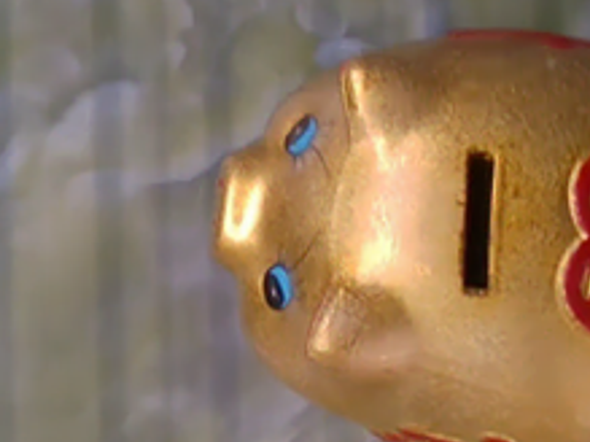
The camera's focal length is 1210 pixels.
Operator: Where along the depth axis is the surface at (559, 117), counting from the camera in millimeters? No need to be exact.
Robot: 327mm
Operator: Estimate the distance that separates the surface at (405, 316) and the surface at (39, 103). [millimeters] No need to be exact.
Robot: 180mm
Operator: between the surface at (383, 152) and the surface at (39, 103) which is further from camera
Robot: The surface at (39, 103)
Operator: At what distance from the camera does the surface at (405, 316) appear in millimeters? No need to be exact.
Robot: 321mm
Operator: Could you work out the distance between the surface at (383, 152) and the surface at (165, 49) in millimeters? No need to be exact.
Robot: 140mm
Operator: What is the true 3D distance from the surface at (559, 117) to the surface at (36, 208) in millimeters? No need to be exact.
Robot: 194mm
